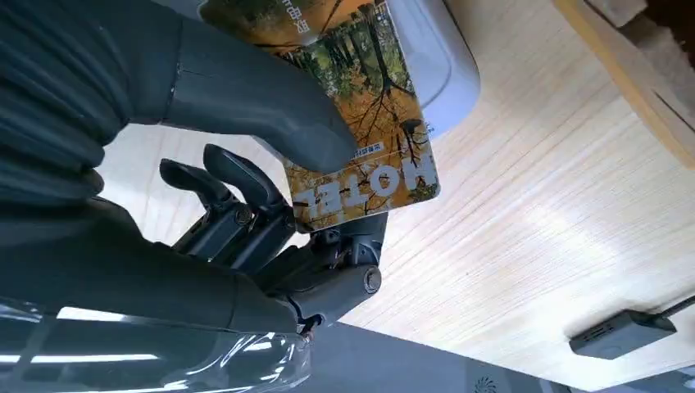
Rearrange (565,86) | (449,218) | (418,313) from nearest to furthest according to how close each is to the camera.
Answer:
(565,86), (449,218), (418,313)

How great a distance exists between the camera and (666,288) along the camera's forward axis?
0.339 metres

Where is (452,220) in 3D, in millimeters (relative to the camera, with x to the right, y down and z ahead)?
(72, 15, 242)

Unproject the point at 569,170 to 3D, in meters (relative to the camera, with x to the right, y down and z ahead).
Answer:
(0.136, -0.017, 0.216)

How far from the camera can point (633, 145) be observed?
204 mm

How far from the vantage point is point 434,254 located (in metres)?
0.270

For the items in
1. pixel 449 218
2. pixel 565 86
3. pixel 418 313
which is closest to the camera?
pixel 565 86

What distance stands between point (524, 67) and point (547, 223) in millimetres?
133

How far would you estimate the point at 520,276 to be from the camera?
0.996 ft

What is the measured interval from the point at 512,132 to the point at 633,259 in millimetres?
203

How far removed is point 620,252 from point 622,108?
6.22 inches

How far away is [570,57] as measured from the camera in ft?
0.535

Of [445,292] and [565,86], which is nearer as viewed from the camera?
[565,86]

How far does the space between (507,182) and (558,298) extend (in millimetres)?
192

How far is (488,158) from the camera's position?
0.669 feet

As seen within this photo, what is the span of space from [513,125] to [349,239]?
118mm

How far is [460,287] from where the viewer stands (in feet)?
1.019

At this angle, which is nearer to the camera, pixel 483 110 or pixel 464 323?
pixel 483 110

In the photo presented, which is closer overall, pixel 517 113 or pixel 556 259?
pixel 517 113

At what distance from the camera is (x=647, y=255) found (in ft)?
0.962

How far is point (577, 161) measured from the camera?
210 mm

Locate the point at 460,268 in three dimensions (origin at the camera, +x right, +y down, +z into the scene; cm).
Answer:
(9.1, 5.6, 28.7)

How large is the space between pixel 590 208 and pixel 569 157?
60 mm
